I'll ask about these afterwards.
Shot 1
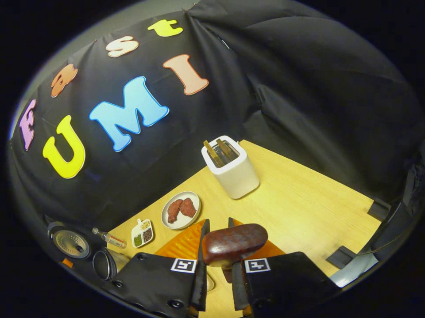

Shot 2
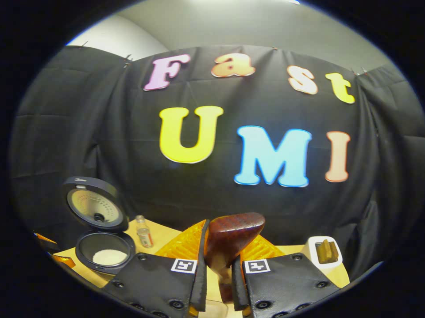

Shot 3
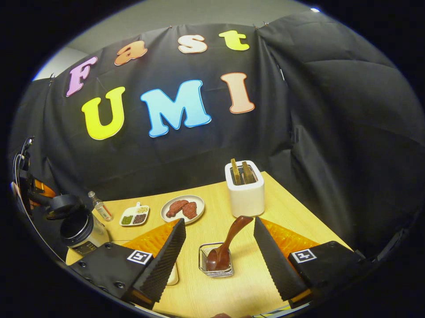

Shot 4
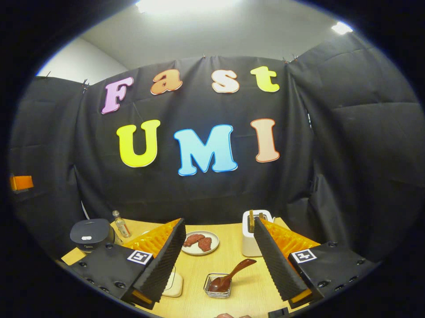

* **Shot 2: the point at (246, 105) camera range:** 25.7 in
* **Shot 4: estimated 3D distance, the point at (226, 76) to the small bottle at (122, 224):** 51.9 in
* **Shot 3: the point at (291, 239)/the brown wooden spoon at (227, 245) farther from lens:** the brown wooden spoon at (227, 245)
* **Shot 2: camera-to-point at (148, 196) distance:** 29.6 in
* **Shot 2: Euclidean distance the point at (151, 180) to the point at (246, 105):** 27.1 in
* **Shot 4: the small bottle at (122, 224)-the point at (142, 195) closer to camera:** the small bottle at (122, 224)
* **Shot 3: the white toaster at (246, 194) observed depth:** 16.9 in
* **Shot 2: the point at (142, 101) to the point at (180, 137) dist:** 15.8 in
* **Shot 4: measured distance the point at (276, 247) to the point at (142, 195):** 39.3 in
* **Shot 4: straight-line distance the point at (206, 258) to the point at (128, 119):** 42.0 in
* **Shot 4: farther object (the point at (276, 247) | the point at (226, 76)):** the point at (226, 76)
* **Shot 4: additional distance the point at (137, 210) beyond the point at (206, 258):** 16.0 in
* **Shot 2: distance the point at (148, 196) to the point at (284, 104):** 37.6 in
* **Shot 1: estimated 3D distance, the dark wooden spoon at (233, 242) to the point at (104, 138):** 31.4 in
